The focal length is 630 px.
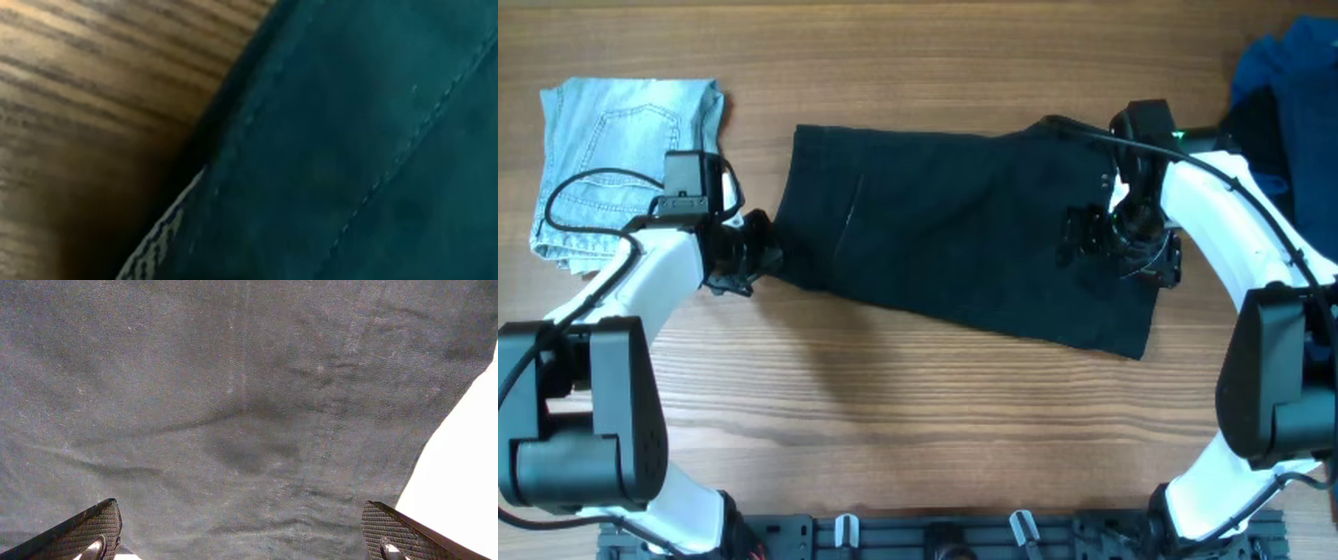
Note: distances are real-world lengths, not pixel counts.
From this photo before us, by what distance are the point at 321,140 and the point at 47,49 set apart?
5.3 centimetres

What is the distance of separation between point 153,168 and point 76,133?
1.5 cm

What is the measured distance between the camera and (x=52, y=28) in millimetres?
90

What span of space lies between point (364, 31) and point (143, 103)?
1.67 inches

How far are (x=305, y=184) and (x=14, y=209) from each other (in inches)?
2.07

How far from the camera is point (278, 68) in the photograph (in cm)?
11.0

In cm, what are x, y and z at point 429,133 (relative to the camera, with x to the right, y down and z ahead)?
(3.4, -0.1, 12.8)

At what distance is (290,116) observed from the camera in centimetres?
11.4

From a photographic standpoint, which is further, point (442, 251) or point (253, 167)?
point (442, 251)

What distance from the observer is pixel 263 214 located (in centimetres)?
11.6

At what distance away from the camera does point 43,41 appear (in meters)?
0.09

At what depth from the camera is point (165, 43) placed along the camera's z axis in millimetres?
100

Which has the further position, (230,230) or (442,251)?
(442,251)

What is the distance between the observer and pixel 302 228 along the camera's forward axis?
12.1cm

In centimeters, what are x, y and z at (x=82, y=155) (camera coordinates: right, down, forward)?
(-2.7, 0.3, 9.9)

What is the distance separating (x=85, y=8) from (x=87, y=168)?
0.03m

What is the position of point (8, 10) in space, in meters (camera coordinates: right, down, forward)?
(-0.035, -0.019, 0.086)

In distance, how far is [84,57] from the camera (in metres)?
0.09

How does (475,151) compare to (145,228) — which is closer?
(145,228)

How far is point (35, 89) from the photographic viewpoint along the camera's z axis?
92 millimetres

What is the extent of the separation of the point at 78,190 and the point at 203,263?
2.7 centimetres
